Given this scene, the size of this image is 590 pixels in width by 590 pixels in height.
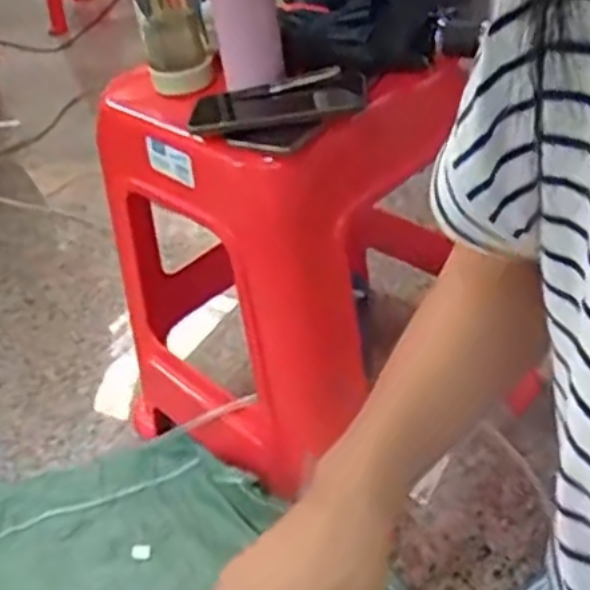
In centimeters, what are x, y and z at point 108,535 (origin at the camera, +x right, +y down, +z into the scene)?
(-22.3, 28.8, 99.5)

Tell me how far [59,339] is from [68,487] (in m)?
0.292

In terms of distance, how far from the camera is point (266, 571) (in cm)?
38.5

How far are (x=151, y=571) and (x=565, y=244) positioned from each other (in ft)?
2.571

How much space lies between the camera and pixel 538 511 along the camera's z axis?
94.7 centimetres

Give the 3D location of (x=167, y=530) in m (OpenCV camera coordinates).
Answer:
(-0.151, 0.279, 0.987)

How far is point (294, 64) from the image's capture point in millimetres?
764

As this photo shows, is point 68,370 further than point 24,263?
No

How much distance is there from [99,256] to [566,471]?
1.236 meters

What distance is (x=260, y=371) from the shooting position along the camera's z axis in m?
0.787

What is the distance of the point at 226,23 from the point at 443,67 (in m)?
0.209

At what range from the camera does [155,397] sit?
106.3 centimetres

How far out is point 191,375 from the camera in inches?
40.40

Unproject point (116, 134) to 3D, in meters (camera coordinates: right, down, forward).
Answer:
(-0.187, -0.168, 0.855)

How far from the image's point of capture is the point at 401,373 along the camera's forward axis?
423 mm

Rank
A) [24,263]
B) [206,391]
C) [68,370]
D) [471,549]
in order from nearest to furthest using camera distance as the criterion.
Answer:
[471,549] → [206,391] → [68,370] → [24,263]

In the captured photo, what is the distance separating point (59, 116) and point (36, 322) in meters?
0.679

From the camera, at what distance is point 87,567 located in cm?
96.8

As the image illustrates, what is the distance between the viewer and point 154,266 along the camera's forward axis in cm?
99.1

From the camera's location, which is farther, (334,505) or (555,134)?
(334,505)

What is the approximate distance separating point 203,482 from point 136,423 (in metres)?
0.171

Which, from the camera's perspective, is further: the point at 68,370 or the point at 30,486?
the point at 68,370

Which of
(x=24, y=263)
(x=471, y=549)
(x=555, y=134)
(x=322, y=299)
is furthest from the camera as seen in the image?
(x=24, y=263)
